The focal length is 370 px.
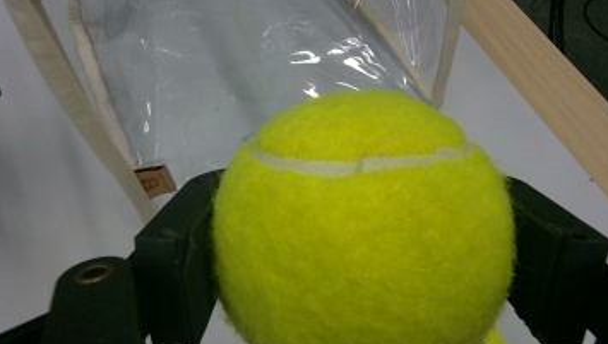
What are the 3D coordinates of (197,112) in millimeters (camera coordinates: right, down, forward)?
(-85, -48, 302)

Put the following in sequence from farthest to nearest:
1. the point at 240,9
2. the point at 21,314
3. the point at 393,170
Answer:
the point at 240,9 > the point at 21,314 > the point at 393,170

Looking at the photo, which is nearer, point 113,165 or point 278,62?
point 113,165

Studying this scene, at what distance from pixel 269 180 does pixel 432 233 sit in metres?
0.030

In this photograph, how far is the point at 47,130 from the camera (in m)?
0.291

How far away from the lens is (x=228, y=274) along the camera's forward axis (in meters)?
0.073

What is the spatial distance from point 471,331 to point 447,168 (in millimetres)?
29

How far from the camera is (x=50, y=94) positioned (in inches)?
12.00

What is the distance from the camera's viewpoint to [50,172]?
27.7 centimetres

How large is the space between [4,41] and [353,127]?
38.0 centimetres

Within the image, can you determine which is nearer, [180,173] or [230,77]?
[180,173]

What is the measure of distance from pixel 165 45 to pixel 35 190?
6.11 inches

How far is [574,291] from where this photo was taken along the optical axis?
68 millimetres

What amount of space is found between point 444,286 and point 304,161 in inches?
1.25

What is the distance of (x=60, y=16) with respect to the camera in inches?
13.23

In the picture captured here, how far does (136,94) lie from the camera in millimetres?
305

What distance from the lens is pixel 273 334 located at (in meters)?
0.065

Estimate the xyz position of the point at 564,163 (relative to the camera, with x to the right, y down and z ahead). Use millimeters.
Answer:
(213, -7, 293)

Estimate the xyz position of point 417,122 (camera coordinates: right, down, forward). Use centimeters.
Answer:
(2.2, -1.0, 7.1)

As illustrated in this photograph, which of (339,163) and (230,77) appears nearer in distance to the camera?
(339,163)

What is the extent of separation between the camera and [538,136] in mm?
303

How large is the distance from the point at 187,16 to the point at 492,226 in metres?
0.349

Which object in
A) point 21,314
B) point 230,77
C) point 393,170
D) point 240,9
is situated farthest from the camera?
point 240,9
